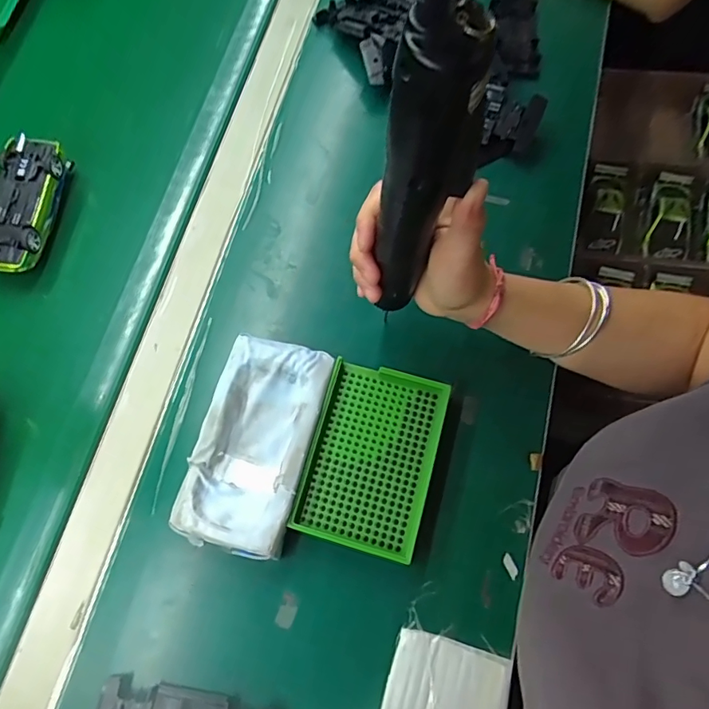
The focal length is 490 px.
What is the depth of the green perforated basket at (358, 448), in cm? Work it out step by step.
Opposite edges: (398, 371), (348, 547)
True size ≈ 13.9 cm
Size in the image = sqrt((398 - 348)^2 + (547 - 371)^2) = 183 px
Depth = focal length * true size / size in the image = 490 * 13.9 / 183 = 37.2 cm
